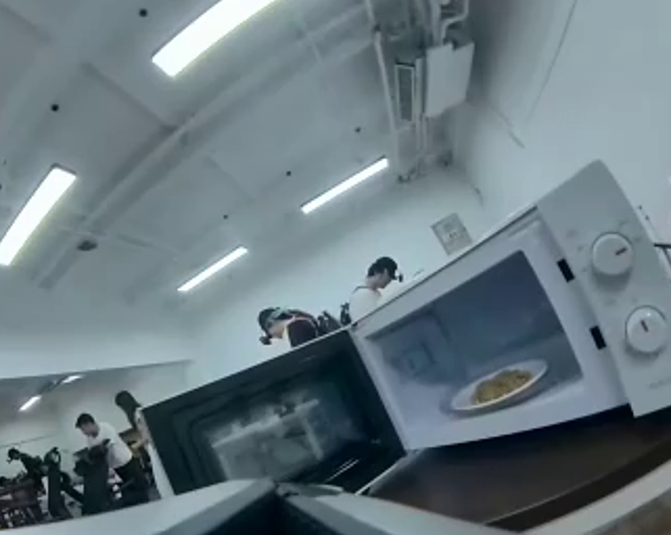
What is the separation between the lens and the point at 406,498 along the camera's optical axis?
355mm

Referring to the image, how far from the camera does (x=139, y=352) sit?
13.013ft

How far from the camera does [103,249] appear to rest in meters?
3.345

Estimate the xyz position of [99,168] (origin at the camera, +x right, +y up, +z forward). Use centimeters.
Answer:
(-229.4, 109.6, 262.7)

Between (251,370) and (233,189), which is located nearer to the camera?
(251,370)

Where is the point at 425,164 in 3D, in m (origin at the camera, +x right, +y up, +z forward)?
(1.338, 1.534, 4.724)

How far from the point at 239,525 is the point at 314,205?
161.81 inches

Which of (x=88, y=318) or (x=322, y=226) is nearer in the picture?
(x=88, y=318)

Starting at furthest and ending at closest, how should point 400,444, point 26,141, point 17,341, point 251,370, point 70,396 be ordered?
point 70,396 > point 17,341 > point 26,141 > point 400,444 > point 251,370

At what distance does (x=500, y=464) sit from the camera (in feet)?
1.091

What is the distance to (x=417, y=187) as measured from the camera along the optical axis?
4925 millimetres

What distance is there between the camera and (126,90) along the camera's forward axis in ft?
7.241

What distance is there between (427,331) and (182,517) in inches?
26.72

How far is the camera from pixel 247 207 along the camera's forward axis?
14.061 ft

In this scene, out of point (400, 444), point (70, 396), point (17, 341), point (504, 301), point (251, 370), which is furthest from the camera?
point (70, 396)

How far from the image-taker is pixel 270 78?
8.903 feet

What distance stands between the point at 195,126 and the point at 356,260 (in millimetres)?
2874

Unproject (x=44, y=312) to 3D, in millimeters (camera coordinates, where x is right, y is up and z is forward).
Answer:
(-3764, -451, 3057)

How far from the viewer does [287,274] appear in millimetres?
4879

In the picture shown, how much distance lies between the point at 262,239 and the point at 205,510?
5.084 meters

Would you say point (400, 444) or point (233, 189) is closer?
point (400, 444)

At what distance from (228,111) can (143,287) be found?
3.197m

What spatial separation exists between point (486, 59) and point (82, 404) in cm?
661.1
